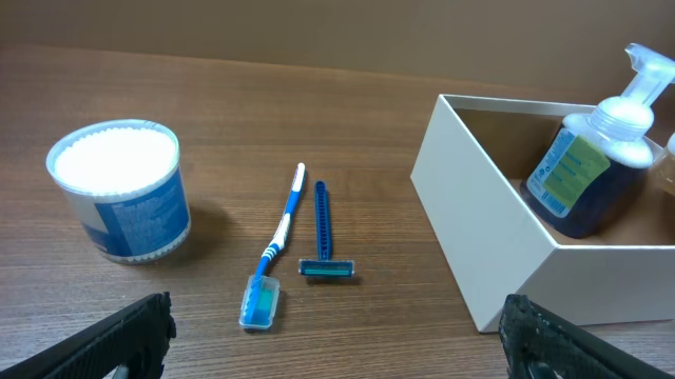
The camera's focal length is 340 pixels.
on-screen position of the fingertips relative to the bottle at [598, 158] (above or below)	below
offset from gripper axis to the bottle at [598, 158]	9.1 inches to the right and 1.4 inches down
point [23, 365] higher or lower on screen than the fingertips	lower
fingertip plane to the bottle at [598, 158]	8.4 inches
